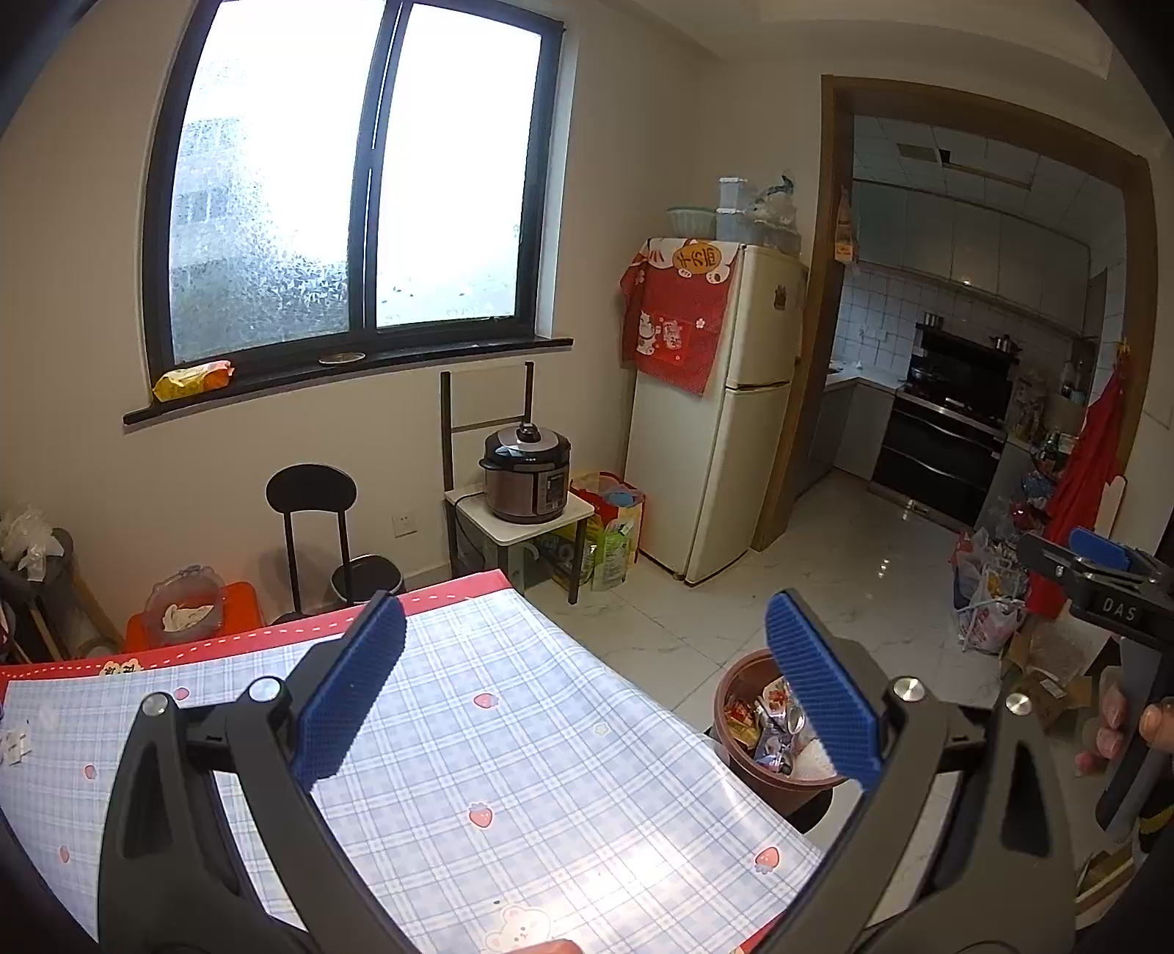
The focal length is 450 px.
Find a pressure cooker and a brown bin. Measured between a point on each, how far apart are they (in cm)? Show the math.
Pressure cooker: pixel (527, 459), depth ~ 132.2 cm
Brown bin: pixel (756, 671), depth ~ 63.0 cm
Difference across the image ~ 56.4 cm
Depth difference = 132.2 - 63.0 = 69.2 cm
Straight-line distance = sqrt(difference across the image**2 + depth difference**2) = sqrt(56.4**2 + 69.2**2) = 89.3 cm
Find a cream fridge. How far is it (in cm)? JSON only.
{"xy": [698, 452], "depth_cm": 167.2}
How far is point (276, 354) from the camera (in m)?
1.094
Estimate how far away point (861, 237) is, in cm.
267.2
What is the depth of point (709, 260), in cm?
142.5
